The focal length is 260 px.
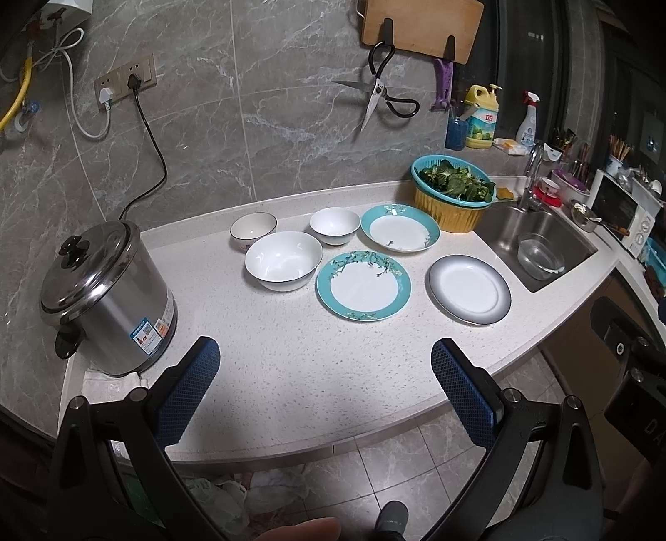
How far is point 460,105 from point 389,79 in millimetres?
297

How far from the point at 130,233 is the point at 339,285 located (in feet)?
1.334

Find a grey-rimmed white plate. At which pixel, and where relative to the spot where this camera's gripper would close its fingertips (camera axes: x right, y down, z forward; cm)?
(469, 289), offset (31.3, 1.5, 36.2)

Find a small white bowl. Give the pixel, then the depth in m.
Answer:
(334, 225), 0.655 m

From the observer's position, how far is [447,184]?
57.0 cm

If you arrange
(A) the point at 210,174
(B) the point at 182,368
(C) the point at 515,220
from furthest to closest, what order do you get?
1. (C) the point at 515,220
2. (A) the point at 210,174
3. (B) the point at 182,368

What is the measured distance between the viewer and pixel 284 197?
0.678 meters

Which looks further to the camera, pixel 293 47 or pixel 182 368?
pixel 293 47

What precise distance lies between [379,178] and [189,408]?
747mm

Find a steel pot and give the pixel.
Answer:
(104,300)

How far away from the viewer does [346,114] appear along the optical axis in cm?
56.4

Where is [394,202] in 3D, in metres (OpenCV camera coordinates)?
(0.215, -0.200, 0.761)

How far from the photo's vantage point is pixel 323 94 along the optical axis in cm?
51.4

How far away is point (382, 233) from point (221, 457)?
60.2 centimetres

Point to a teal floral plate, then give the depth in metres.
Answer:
(363,285), 0.514 metres

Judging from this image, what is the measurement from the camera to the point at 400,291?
0.488 metres

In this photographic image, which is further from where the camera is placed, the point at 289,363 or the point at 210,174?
the point at 210,174

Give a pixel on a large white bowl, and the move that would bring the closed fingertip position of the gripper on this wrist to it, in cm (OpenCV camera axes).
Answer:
(284, 260), offset (-9.2, -4.9, 44.8)

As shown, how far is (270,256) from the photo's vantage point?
1.876ft

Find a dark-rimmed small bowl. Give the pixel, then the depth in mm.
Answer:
[253,228], 646 mm

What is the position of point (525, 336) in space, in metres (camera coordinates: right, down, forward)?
(0.415, 0.144, 0.396)

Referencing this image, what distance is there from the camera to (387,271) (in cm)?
53.9

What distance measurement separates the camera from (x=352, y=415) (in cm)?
33.1
